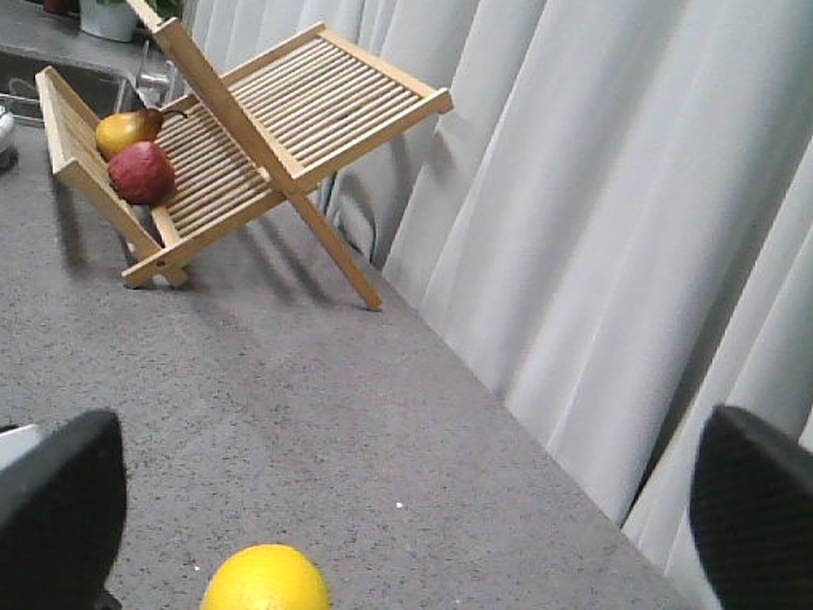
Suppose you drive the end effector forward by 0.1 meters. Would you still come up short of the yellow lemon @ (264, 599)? yes
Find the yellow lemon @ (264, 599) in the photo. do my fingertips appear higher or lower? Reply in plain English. In the photo, the fingertips appear higher than the yellow lemon @ (264, 599).
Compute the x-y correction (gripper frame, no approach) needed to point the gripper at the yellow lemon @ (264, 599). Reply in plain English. It's 0.071 meters to the left and 0.209 meters down.
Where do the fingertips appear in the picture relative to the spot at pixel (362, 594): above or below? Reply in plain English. The fingertips appear above the spot at pixel (362, 594) in the picture.
